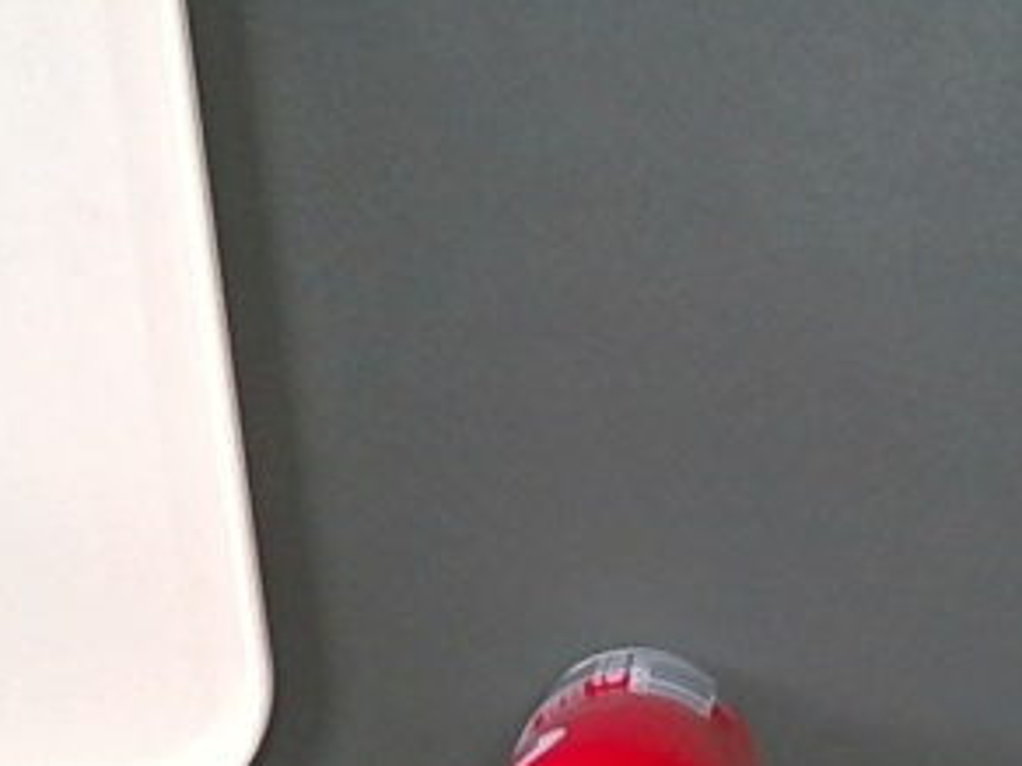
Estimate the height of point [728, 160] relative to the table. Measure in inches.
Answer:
0 inches
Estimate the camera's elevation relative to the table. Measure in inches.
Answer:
12 inches
